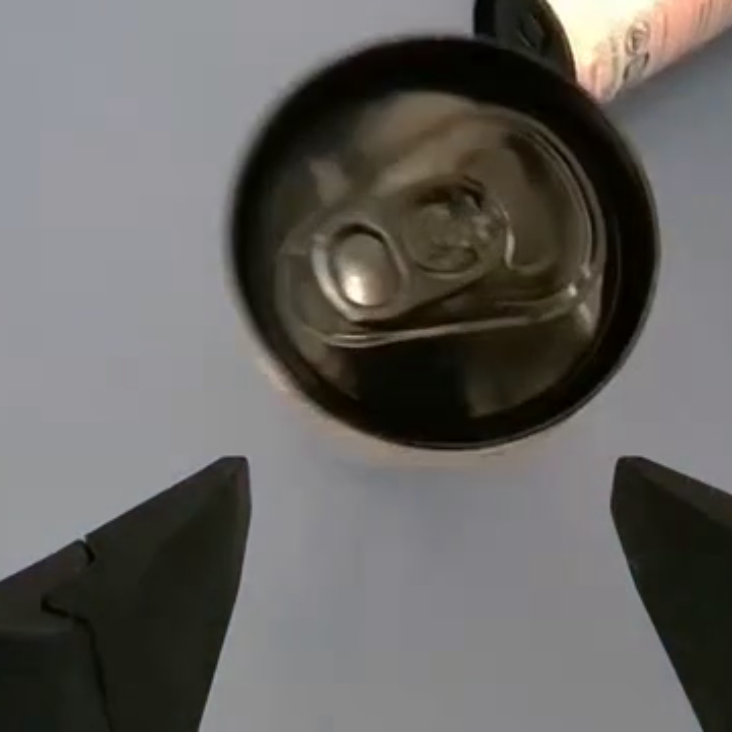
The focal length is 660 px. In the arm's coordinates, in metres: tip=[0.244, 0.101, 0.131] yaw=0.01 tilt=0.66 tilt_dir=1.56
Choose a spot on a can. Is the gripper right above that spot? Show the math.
Can: at (606, 39)
Where the gripper would land: (400, 535)
Offset right in the picture ~ 0.064 m
Offset up in the picture ~ 0.146 m
Picture right, in the arm's axes = (cos(yaw), sin(yaw)) = (cos(0.01), sin(0.01)) = (1.000, 0.010)
Picture up, in the arm's axes = (-sin(yaw), cos(yaw)) = (-0.010, 1.000)
Move = offset right * picture right + offset up * picture up = 0.064 * (1.000, 0.010) + 0.146 * (-0.010, 1.000) = (0.063, 0.147) m
New position = tip + move = (0.244, 0.101) + (0.063, 0.147) = (0.307, 0.248) m
Length of the move = sqrt(0.063**2 + 0.147**2) = 0.160 m
Lined up (within 0.02 m)? 0.160 >= 0.02, so no
